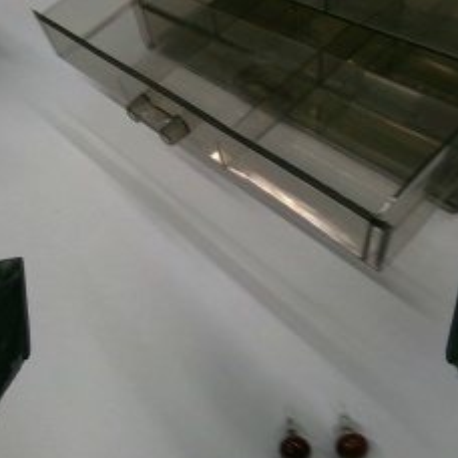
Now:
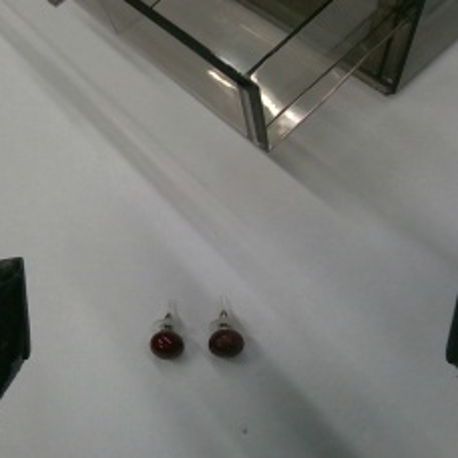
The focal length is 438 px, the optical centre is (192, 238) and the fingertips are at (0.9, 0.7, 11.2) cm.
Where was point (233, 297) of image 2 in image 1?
[347, 401]
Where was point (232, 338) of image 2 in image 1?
[358, 442]
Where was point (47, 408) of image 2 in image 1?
out of view
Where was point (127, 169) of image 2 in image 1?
[226, 281]
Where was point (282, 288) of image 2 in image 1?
[392, 391]
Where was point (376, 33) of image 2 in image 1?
[454, 170]
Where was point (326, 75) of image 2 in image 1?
[417, 208]
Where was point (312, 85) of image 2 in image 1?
[407, 216]
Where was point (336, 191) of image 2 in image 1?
[424, 299]
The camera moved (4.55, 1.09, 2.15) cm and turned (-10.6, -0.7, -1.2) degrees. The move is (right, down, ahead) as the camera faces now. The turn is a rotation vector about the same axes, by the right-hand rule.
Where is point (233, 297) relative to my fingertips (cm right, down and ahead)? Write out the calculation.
Match in image 1: (347, 401)
Lens distortion: small
Without the rotation = (347, 401) rotated by (10.6, 0.7, 1.2) degrees = (343, 317)
Parallax in x = 343 − 233 = 110 px
Pixels from centre = 343 − 192 = 151 px
Depth = (focal length × move right − pixels from centre × move ahead) / parallax = (438 × 4.55 − 151 × 2.15) / 110 = (1992.9 − 324.65) / 110 = 1668.25 / 110 = 15.2 cm
Right of the camera = (x − centre x) × depth / focal length = (233 − 192) × 15.2 / 438 = 1.4 cm
Down from the camera = (y − centre y) × depth / focal length = (297 − 238) × 15.2 / 438 = 2.0 cm
From the fingertips = (right, down, depth) − fingertips = (1.4, 2.0, 15.2) − (0.9, 0.7, 11.2) = (0.5, 1.3, 4.0) cm
Would the fingertips close on that exact spot? no
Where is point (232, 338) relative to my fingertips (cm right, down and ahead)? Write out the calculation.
Match in image 1: (358, 442)
Lens distortion: small
Without the rotation = (358, 442) rotated by (10.6, 0.7, 1.2) degrees = (350, 354)
Parallax in x = 350 − 232 = 118 px
Pixels from centre = 350 − 192 = 158 px
Depth = (focal length × move right − pixels from centre × move ahead) / parallax = (438 × 4.55 − 158 × 2.15) / 118 = (1992.9 − 339.7) / 118 = 1653.2 / 118 = 14.0 cm
Right of the camera = (x − centre x) × depth / focal length = (232 − 192) × 14.0 / 438 = 1.3 cm
Down from the camera = (y − centre y) × depth / focal length = (338 − 238) × 14.0 / 438 = 3.2 cm
From the fingertips = (right, down, depth) − fingertips = (1.3, 3.2, 14.0) − (0.9, 0.7, 11.2) = (0.4, 2.5, 2.8) cm
Would the fingertips close on that exact spot? no
